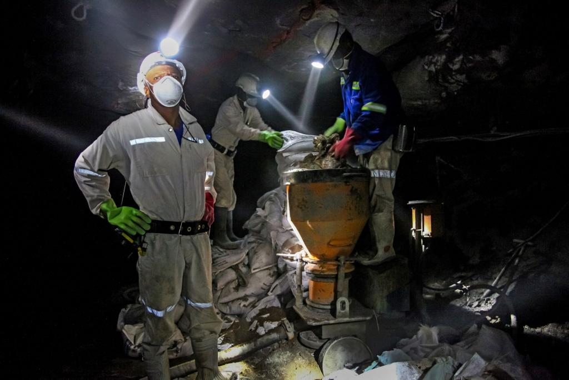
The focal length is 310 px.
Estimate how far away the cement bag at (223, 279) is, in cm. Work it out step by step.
Edges: (213, 287), (235, 271)
True size: about 33.1 cm
Size in the image = sqrt((235 - 213)^2 + (287 - 271)^2) = 27 px
Distance = focal length * true size / size in the image = 310 * 33.1 / 27 = 380.0 cm
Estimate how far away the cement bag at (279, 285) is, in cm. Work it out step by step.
Edges: (269, 295), (290, 274)
True size: about 35.6 cm
Size in the image = sqrt((290 - 269)^2 + (295 - 274)^2) = 30 px
Distance = focal length * true size / size in the image = 310 * 35.6 / 30 = 367.9 cm
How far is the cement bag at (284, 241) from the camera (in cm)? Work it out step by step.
Edges: (272, 242), (299, 242)
True size: about 34.2 cm
Size in the image = 299 - 272 = 27 px
Distance = focal length * true size / size in the image = 310 * 34.2 / 27 = 392.7 cm
